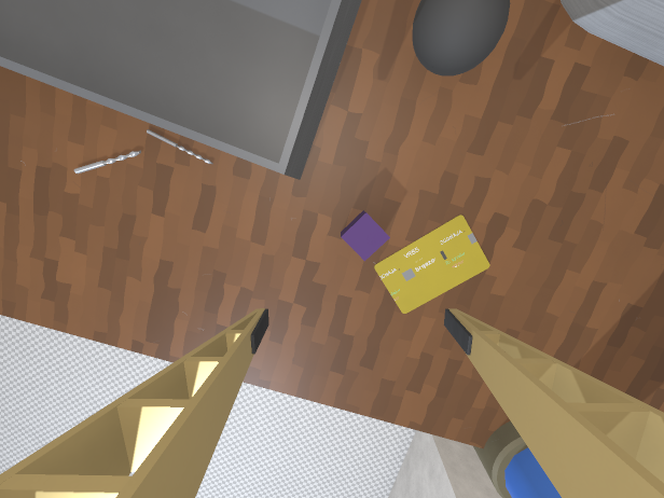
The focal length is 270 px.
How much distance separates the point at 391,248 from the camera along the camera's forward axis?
23.6cm

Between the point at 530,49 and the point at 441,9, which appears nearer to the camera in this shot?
the point at 441,9

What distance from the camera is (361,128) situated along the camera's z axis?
0.22 m

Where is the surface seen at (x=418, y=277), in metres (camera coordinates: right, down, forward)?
(0.076, 0.025, 0.240)

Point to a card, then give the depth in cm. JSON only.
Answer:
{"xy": [432, 264], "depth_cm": 23.7}

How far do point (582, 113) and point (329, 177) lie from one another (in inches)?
7.92

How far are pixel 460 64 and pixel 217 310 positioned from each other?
0.886ft

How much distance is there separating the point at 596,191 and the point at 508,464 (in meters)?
0.25

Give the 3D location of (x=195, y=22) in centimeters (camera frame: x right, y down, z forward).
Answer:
(-10.3, -17.1, 20.1)

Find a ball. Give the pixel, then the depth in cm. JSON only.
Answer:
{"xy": [458, 27], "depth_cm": 15.6}

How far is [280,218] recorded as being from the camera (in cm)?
23.3

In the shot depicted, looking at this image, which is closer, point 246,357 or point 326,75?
point 246,357

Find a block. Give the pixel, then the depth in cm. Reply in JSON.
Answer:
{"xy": [364, 235], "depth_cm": 20.7}

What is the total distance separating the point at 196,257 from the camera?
24.2cm

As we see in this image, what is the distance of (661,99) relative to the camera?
0.681 feet

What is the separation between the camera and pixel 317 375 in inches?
10.35

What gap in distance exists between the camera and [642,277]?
0.24m

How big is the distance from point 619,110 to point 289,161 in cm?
25.6

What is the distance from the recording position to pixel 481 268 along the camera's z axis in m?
0.24

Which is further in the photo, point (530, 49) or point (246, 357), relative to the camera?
point (530, 49)
